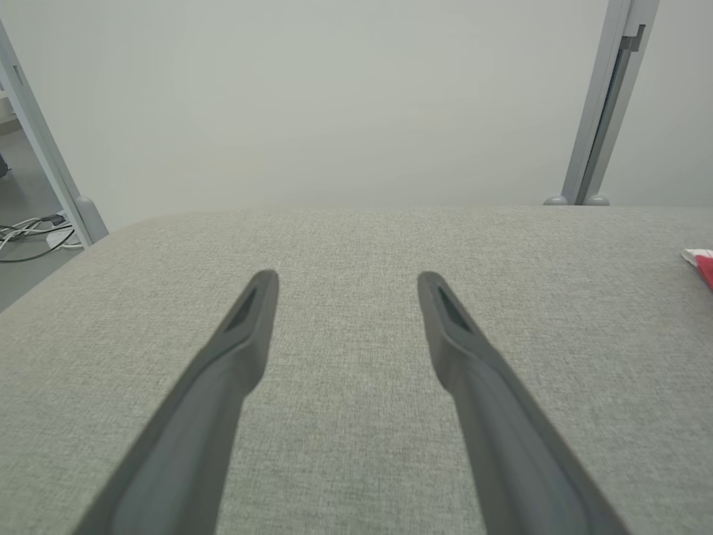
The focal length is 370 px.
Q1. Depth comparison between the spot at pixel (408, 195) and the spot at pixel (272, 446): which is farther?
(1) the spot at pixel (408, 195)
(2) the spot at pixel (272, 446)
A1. 1

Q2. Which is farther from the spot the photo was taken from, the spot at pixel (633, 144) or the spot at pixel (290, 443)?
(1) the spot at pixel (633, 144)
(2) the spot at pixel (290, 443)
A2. 1

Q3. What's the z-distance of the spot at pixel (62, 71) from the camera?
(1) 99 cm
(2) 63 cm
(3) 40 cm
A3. 2

